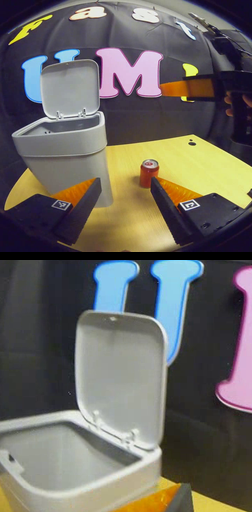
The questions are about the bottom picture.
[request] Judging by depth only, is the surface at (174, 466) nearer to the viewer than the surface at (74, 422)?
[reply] No.
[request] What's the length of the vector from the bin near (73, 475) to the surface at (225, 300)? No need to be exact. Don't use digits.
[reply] Four hundred sixty-eight millimetres.
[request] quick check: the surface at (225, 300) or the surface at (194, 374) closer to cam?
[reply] The surface at (225, 300).
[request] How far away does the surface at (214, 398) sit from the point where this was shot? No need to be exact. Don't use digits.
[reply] Four hundred eighty-four millimetres.
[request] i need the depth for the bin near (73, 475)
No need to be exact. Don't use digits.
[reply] Four hundred eighty-two millimetres.
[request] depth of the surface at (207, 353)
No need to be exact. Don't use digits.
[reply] Four hundred seventy-seven millimetres.
